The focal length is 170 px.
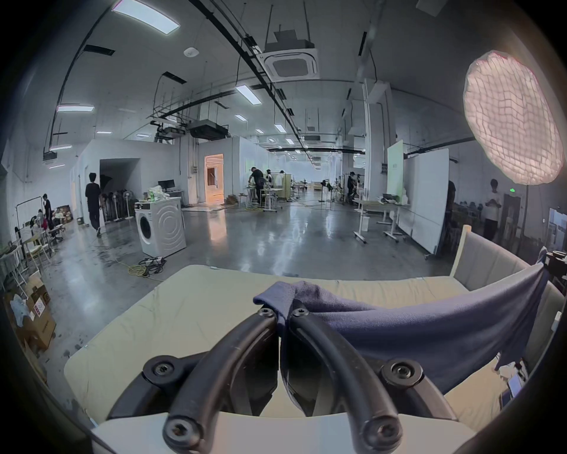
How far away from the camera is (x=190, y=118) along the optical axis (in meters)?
5.387

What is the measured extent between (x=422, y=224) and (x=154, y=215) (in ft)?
14.588

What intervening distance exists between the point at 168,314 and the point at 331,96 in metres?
7.684

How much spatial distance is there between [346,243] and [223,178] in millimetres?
5975

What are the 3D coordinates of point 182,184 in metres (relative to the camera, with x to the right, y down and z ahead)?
(-4.436, -1.890, 6.351)

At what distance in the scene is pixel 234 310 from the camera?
70.1 cm

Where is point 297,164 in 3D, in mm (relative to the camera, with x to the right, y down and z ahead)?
(609, -2714, 6910)

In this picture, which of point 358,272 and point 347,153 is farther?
point 347,153

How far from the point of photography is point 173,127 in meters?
5.173

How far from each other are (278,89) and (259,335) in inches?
292.86

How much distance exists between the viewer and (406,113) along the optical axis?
463.2cm

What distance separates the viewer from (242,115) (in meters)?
6.293

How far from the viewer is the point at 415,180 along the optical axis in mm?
2753

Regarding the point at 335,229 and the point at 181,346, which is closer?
the point at 181,346

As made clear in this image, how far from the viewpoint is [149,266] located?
5.728 feet

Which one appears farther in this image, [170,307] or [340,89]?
[340,89]

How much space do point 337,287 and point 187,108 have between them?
805.9 centimetres

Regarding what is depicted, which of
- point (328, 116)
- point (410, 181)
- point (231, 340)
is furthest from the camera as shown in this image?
point (328, 116)

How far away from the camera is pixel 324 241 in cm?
303.5

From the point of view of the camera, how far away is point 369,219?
4.563 metres

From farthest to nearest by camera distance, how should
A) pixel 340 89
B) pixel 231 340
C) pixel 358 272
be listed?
pixel 340 89, pixel 358 272, pixel 231 340

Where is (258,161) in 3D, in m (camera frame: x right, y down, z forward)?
(-1.120, -2.931, 7.098)

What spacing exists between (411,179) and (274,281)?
3.751m
